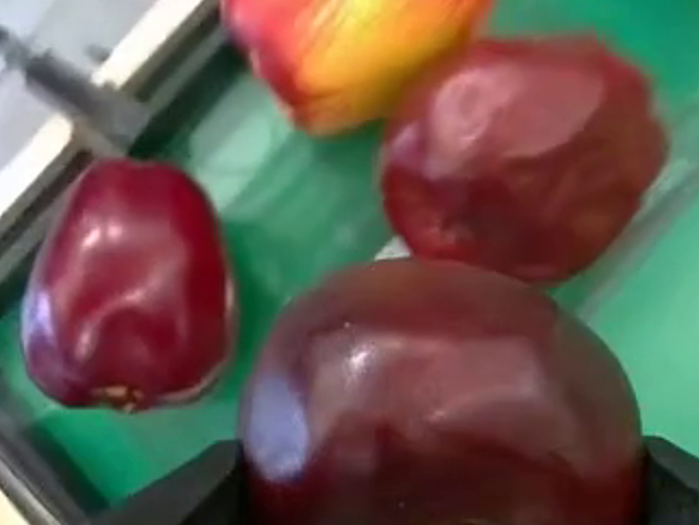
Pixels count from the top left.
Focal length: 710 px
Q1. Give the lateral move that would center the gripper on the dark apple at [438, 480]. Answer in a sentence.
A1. Taken left-right from the claw, the dark apple at [438, 480] is located 0.3 cm to the left.

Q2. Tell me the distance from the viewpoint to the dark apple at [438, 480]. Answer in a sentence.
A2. The dark apple at [438, 480] appears at a camera distance of 8.6 cm.

